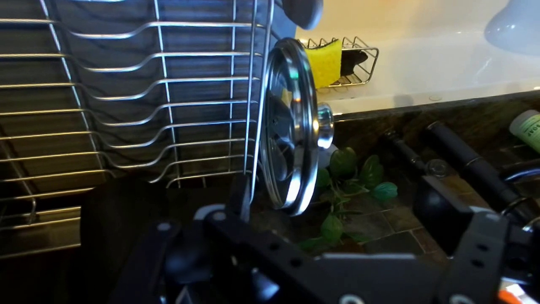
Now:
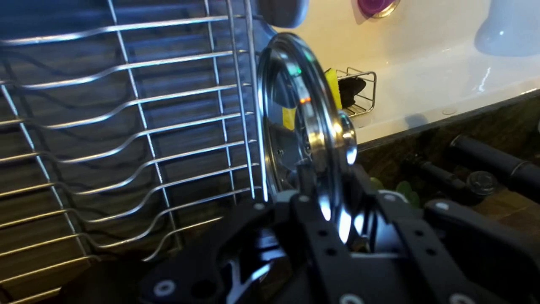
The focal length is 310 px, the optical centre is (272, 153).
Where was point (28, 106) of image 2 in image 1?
[67, 40]
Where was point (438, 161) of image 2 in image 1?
[412, 139]
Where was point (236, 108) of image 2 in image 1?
[245, 70]
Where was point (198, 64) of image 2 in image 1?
[218, 28]
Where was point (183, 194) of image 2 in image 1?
[187, 133]
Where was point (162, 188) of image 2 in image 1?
[171, 127]
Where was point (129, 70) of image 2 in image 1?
[159, 27]
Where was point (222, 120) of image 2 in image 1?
[231, 80]
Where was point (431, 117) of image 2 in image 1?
[418, 100]
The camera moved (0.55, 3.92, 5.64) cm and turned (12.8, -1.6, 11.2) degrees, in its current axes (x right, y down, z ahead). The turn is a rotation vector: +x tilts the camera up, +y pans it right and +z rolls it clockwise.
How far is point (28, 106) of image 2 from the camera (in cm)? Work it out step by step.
Match in image 1: (67, 40)
Lens distortion: small
Without the rotation = (67, 40) rotated by (-12.8, 1.6, -11.2) degrees = (77, 152)
Shift in x = 77 - 28 = 49 px
Pixels from centre = 77 - 272 = -195 px
Depth = (focal length * move right - pixels from centre * move ahead) / shift = (310 * 0.55 - (-195) * 5.64) / 49 = (170.5 - (-1099.8)) / 49 = 1270.3 / 49 = 25.9 cm
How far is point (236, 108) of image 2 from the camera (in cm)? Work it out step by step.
Match in image 1: (245, 70)
Lens distortion: small
Without the rotation = (245, 70) rotated by (-12.8, 1.6, -11.2) degrees = (246, 147)
Shift in y = 147 - 108 = 39 px
Pixels from centre = 147 - 153 = -6 px
Depth = (focal length * move down - pixels from centre * move ahead) / shift = (310 * 3.92 - (-6) * 5.64) / 39 = (1215.2 - (-33.84)) / 39 = 1249.04 / 39 = 32.0 cm
